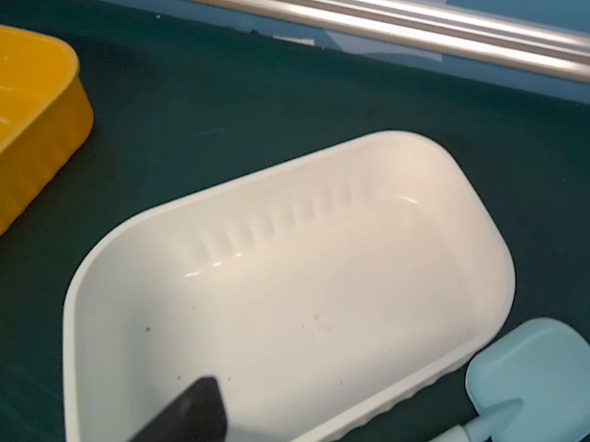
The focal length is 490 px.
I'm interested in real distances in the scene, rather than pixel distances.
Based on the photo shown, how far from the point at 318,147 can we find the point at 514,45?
0.198m

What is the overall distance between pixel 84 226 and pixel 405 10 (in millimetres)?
304

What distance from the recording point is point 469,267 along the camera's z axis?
36.0 centimetres

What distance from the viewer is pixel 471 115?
0.459 m

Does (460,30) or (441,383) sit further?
(460,30)

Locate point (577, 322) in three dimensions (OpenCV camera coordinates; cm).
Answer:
(20.7, 7.4, 34.0)

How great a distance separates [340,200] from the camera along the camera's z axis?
394mm

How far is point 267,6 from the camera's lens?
1.570 feet

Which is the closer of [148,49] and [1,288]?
[1,288]

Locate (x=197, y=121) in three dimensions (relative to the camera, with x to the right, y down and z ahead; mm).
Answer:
(-83, -89, 499)

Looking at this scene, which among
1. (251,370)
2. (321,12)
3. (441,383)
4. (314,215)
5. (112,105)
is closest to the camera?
(441,383)

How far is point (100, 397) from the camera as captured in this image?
33.6 cm

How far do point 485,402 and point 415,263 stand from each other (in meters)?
0.105

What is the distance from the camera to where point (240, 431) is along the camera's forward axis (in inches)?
13.77

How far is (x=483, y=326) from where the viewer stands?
33.8 cm

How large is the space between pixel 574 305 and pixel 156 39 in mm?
482

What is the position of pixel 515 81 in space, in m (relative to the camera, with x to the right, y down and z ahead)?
(0.223, -0.132, 0.460)

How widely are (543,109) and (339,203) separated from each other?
0.237 metres

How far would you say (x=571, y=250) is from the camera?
369 millimetres

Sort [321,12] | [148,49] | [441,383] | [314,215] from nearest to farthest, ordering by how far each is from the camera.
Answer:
[441,383], [314,215], [321,12], [148,49]

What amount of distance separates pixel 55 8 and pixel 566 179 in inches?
22.38

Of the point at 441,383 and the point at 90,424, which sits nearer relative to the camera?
the point at 90,424

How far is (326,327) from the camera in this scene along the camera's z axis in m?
0.372
